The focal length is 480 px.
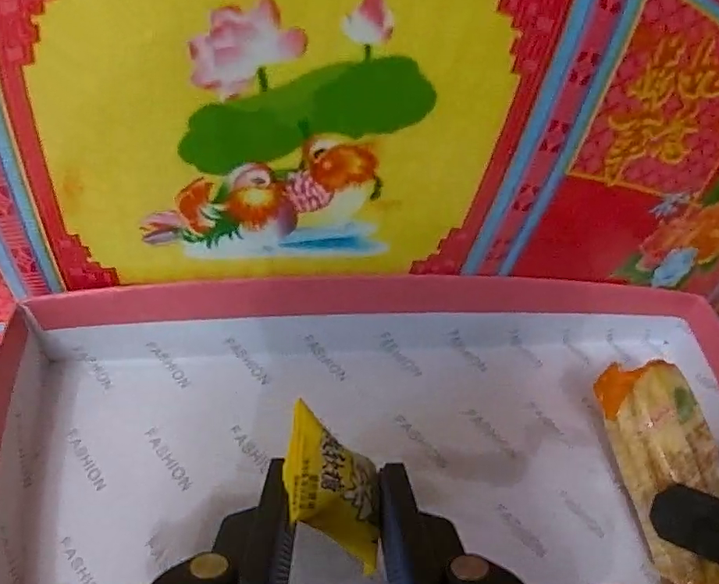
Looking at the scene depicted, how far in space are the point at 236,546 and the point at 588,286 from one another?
15.4 cm

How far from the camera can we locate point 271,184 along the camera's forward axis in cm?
11.9

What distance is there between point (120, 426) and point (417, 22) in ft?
0.453

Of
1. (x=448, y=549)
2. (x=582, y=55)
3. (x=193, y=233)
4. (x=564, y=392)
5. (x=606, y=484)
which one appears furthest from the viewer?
(x=564, y=392)

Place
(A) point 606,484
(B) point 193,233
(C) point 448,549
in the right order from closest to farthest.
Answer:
1. (C) point 448,549
2. (B) point 193,233
3. (A) point 606,484

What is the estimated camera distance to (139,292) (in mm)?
131

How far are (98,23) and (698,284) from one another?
24.2 centimetres

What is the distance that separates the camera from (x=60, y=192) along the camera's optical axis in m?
0.104

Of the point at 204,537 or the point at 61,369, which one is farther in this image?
the point at 61,369

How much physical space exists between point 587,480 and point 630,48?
140 millimetres

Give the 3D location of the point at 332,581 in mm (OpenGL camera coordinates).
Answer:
(-7, -79, -113)

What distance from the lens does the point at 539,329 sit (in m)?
0.180

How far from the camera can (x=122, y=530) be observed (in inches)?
4.33

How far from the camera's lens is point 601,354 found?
189 mm

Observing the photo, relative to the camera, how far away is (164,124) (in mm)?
99

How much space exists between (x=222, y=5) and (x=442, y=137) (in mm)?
62

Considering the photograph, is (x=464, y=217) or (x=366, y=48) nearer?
(x=366, y=48)

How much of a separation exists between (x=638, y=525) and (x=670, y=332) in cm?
10.1

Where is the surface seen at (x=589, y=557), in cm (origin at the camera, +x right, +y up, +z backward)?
(7.9, -8.6, -12.8)

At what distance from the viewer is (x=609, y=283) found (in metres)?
0.174

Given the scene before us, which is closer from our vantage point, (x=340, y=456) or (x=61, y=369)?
(x=340, y=456)

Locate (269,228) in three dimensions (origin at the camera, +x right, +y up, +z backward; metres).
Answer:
(-0.024, 0.018, -0.129)

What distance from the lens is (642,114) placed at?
11.5cm
